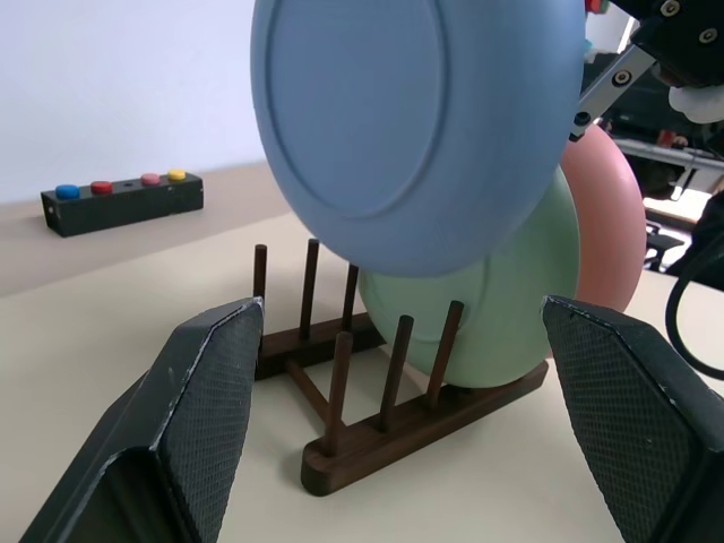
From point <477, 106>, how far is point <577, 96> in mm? ~44 millimeters
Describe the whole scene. A dark wooden dish rack stands on a pale tabletop, with a green plate and a pink plate at its far end and a blue plate held above it by another gripper. A black box with colored buttons sits on the left, in front of a white wall. Two dark gripper fingers reach in from the bottom corners.
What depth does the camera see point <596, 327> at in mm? ~81 millimeters
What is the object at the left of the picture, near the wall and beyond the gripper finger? A black box with colored buttons
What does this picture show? It shows a gripper's view of a wooden dish rack with pastel-colored plates on a light table.
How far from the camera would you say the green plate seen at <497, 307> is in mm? ~261 millimeters
